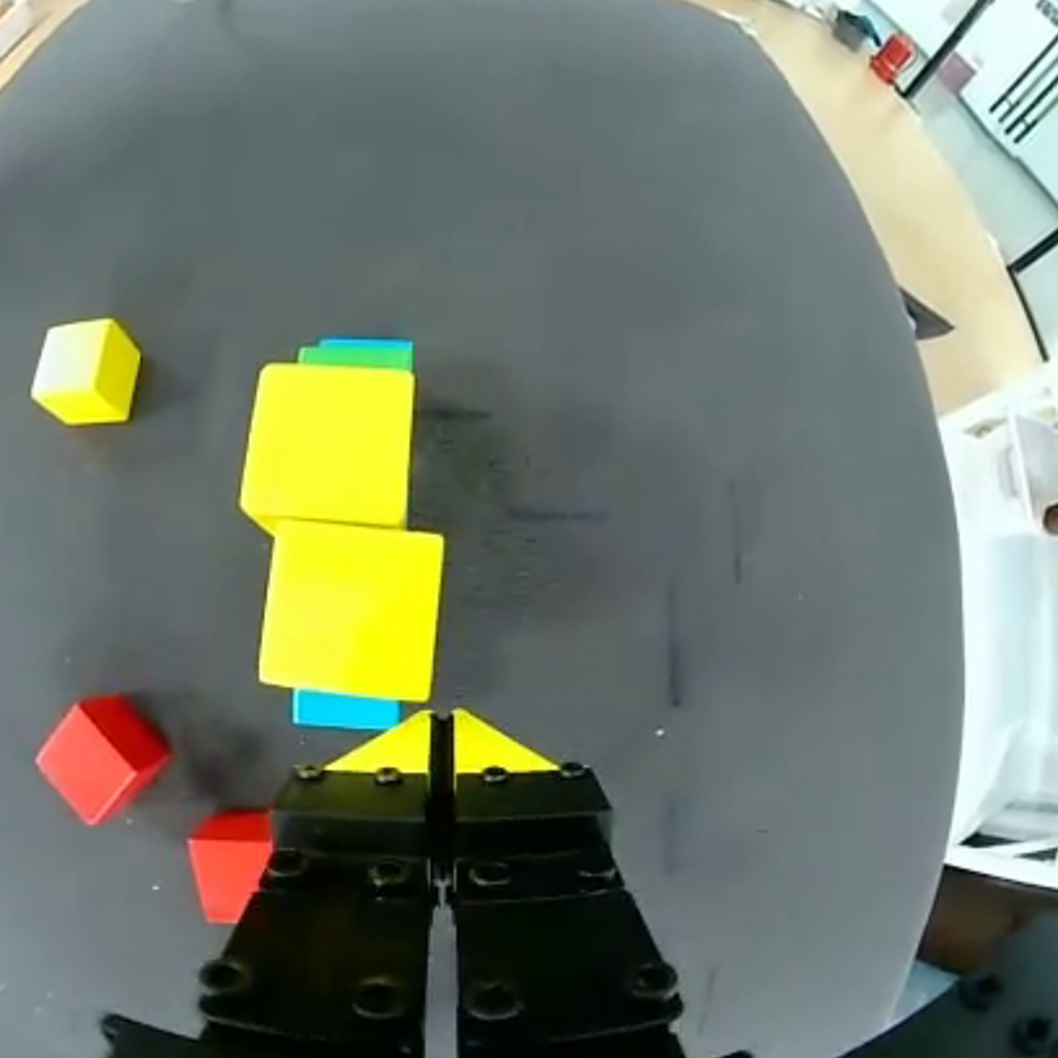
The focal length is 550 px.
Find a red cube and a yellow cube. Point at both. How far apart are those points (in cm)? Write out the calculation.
Red cube: pixel (102, 755), depth ≈ 12.7 cm
Yellow cube: pixel (351, 615), depth ≈ 9.1 cm
Gap across the image ≈ 10.5 cm
Depth gap = 12.7 - 9.1 = 3.6 cm
Total distance = √(gap across the image² + depth gap²) = √(10.5² + 3.6²) = 11.1 cm
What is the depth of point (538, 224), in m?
0.219
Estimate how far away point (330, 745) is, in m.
0.165
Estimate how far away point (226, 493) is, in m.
0.178
